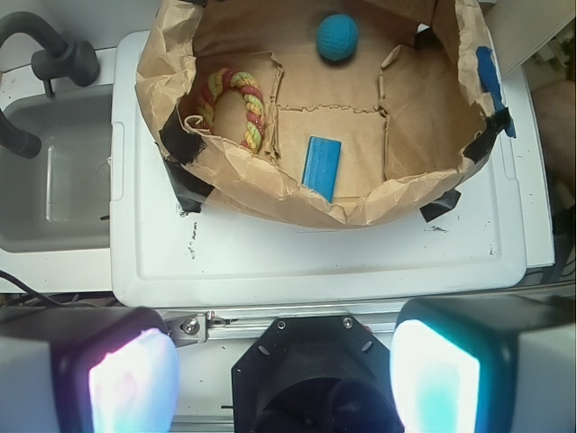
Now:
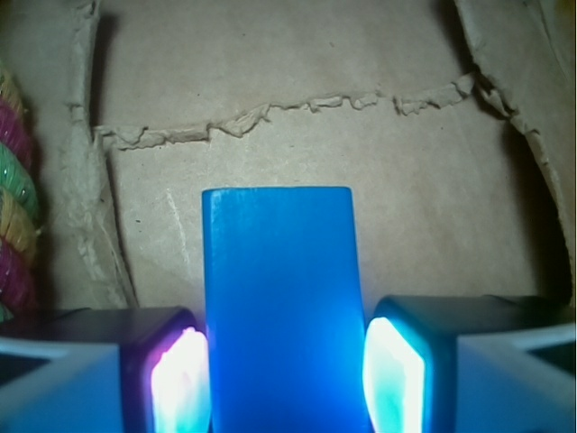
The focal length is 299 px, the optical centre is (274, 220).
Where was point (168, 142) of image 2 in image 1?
[292, 109]
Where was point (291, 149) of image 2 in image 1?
[321, 117]
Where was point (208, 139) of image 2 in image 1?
[302, 111]
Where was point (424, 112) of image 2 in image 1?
[361, 113]
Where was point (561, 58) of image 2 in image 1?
[428, 100]
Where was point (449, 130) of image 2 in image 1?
[368, 119]
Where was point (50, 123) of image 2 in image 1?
[265, 99]
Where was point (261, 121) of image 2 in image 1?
[316, 108]
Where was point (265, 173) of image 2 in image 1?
[314, 121]
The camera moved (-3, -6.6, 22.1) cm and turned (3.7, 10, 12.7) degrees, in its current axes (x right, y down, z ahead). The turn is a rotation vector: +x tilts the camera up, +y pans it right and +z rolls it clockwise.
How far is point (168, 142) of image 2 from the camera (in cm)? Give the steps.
Same point in image 1: (292, 109)
Lens distortion: small
Corrected for the turn = (292, 109) rotated by (-3.7, -10, -12.7) degrees = (218, 134)
Parallax in x = 218 − 168 = 50 px
Pixels from centre = 218 − 274 = -56 px
Depth = (focal length × move right − pixels from centre × move ahead) / parallax = (299 × (-3) − (-56) × 22.1) / 50 = (-897 − (-1237.6)) / 50 = 340.6 / 50 = 6.8 cm
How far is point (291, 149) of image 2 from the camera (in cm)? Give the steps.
Same point in image 1: (321, 117)
Lens distortion: small
Corrected for the turn = (321, 117) rotated by (-3.7, -10, -12.7) degrees = (247, 137)
Parallax in x = 247 − 291 = -44 px
Pixels from centre = 247 − 274 = -27 px
Depth = (focal length × move right − pixels from centre × move ahead) / parallax = (299 × (-3) − (-27) × 22.1) / (-44) = (-897 − (-596.7)) / (-44) = -300.3 / (-44) = 6.8 cm
